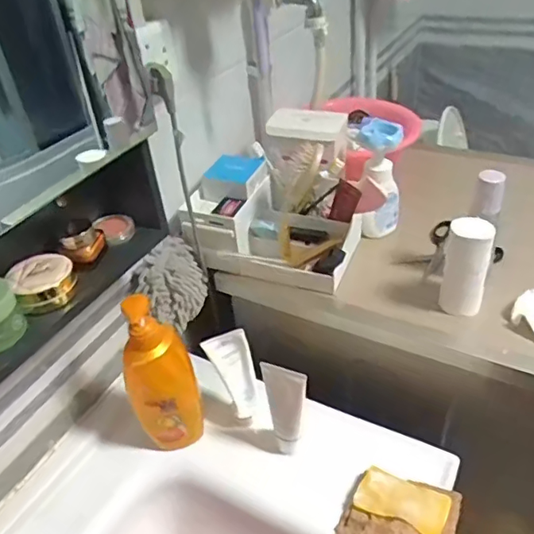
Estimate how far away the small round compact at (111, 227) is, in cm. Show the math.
Edges: (93, 226), (135, 226)
Actual size ≈ 5.3 cm
Apparent size = 135 - 93 = 42 px
Focal length ≈ 530 px
Depth = focal length * actual size / apparent size = 530 * 5.3 / 42 = 66.9 cm
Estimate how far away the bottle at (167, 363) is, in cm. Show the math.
Edges: (134, 294), (178, 449)
Actual size ≈ 21.0 cm
Apparent size = sqrt((178 - 134)^2 + (449 - 294)^2) = 161 px
Depth = focal length * actual size / apparent size = 530 * 21.0 / 161 = 69.1 cm
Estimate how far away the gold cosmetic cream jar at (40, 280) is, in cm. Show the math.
Edges: (4, 278), (76, 278)
Actual size ≈ 8.0 cm
Apparent size = 76 - 4 = 72 px
Depth = focal length * actual size / apparent size = 530 * 8.0 / 72 = 58.9 cm
